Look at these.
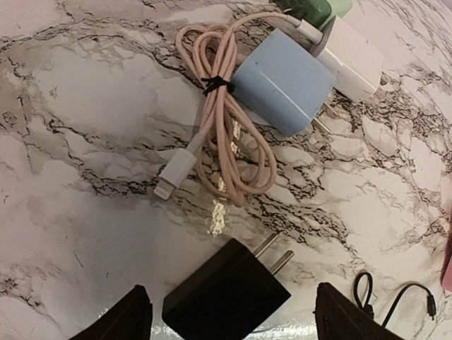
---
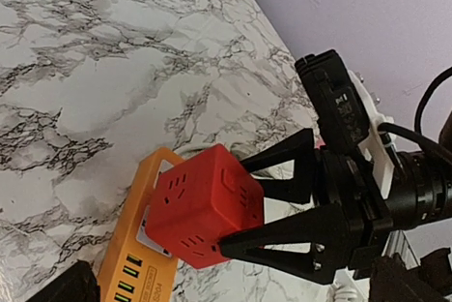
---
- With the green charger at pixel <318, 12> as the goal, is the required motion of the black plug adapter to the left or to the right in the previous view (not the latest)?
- Right.
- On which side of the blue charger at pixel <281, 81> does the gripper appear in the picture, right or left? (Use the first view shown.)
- Left.
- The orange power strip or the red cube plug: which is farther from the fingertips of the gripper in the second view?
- The orange power strip.
